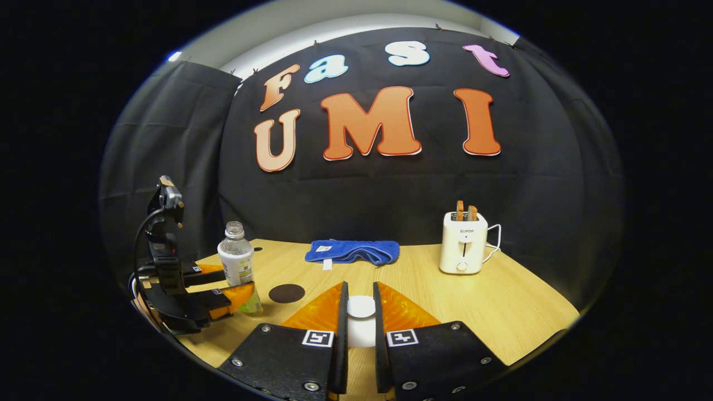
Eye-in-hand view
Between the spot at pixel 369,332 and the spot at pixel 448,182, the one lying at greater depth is the spot at pixel 448,182.
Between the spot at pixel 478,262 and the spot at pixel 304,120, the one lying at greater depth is the spot at pixel 304,120.
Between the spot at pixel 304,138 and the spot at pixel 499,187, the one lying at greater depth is the spot at pixel 304,138.
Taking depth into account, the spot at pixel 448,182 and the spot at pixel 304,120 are 67.9 centimeters apart.
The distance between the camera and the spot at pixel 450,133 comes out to 51.3 centimeters.
